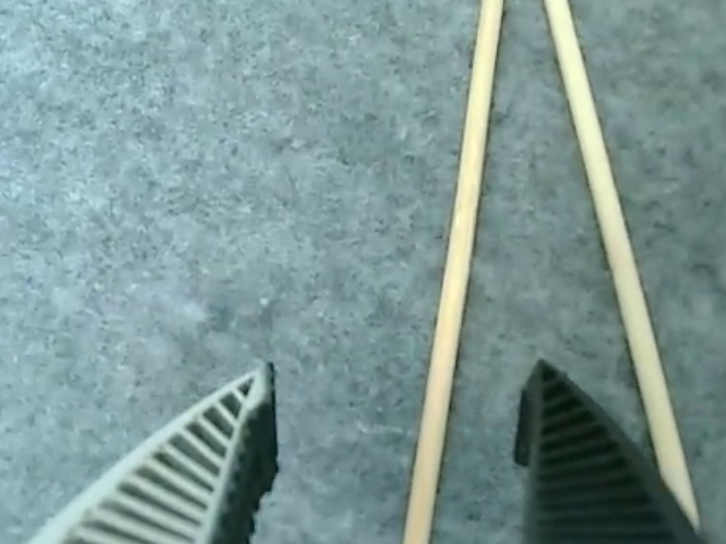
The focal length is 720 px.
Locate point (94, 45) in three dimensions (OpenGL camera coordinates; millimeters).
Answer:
(-65, 55, -173)

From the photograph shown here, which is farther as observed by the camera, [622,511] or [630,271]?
[630,271]

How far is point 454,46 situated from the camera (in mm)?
175

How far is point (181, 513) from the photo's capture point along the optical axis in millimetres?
92

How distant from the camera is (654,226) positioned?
0.174 metres

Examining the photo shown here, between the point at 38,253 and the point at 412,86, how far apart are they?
0.099 metres

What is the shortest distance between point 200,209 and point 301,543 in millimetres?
84

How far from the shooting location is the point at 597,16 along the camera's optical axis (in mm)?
172

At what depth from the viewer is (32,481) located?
173 mm

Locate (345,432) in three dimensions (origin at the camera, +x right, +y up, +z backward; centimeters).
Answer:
(-0.4, -3.9, -17.5)

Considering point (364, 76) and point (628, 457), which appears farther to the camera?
point (364, 76)

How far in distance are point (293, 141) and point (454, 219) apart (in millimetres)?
43

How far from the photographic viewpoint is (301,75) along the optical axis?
174 mm

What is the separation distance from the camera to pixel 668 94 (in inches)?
6.83

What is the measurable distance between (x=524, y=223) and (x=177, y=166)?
85 mm

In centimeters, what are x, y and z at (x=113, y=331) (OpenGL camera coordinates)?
(-6.1, -1.4, -17.4)

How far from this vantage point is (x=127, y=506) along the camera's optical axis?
0.303 ft

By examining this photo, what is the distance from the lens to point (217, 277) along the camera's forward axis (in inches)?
6.86

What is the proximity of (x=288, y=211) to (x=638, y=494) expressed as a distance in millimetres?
104

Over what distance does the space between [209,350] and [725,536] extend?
0.130 m
